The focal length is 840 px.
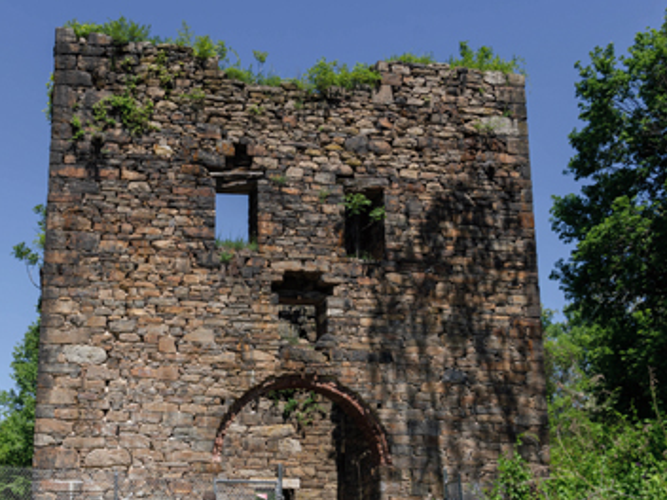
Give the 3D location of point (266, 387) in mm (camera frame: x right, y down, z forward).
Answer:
(-973, 1971, 11911)

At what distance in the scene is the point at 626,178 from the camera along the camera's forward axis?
18.9m

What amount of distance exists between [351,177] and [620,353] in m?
8.17

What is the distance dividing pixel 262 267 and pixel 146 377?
2.34 meters

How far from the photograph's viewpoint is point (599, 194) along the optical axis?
63.5 feet

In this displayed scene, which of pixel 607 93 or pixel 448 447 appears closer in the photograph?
pixel 448 447

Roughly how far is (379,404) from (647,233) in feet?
27.4

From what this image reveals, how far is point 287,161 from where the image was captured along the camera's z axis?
12859 mm

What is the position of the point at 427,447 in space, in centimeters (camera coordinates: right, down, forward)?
(135, 290, 1234)

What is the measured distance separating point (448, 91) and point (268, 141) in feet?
10.6

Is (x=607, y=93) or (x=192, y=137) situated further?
(x=607, y=93)

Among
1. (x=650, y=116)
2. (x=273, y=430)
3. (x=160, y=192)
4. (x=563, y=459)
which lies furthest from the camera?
(x=650, y=116)

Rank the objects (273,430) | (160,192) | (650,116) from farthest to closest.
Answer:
(650,116) > (273,430) > (160,192)

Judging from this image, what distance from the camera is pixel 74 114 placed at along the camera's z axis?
473 inches

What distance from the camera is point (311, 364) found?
12.1 meters

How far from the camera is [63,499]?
10546 mm

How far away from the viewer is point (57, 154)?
1178 cm

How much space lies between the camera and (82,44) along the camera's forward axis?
12.4 m

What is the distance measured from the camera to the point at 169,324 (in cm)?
1167

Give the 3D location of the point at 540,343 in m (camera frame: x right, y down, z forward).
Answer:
(3.21, 1.48, 13.51)

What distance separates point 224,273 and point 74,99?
3377 mm

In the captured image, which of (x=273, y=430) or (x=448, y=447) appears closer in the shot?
(x=448, y=447)

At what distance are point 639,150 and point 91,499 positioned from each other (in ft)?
45.8
